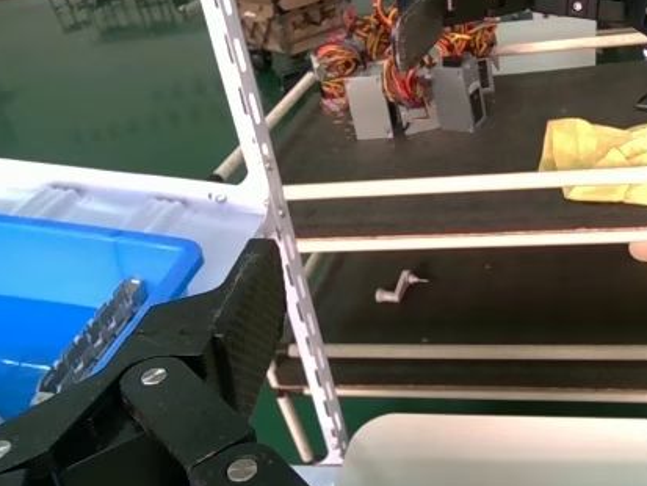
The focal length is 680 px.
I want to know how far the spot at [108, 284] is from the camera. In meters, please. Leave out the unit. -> 0.57
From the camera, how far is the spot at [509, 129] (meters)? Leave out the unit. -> 1.36
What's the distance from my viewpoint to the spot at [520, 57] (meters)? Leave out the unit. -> 1.63
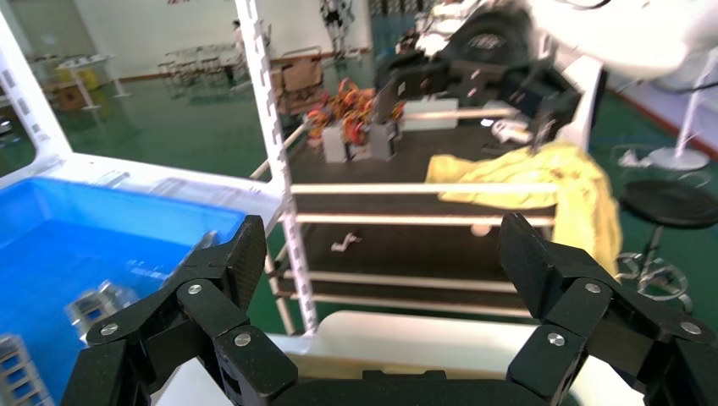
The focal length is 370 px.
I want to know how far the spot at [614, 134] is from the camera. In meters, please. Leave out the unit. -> 3.50
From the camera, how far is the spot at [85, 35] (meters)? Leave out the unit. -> 5.18
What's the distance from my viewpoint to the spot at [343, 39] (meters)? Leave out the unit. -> 5.03
